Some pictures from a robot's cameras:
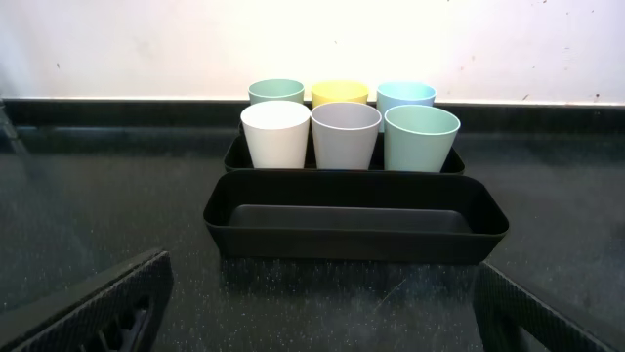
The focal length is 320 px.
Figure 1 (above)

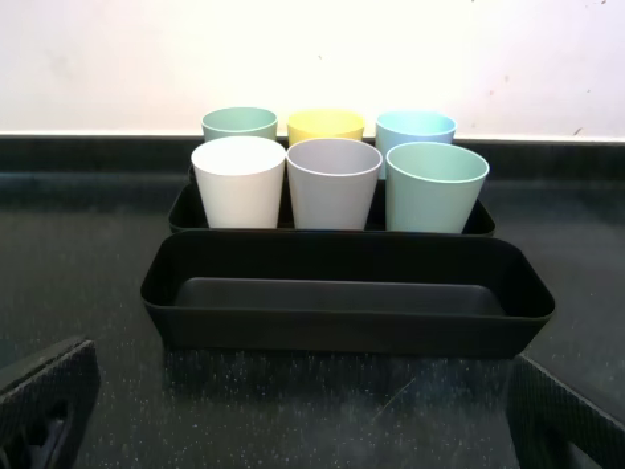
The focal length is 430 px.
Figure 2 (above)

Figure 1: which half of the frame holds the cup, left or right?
right
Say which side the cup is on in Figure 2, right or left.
right
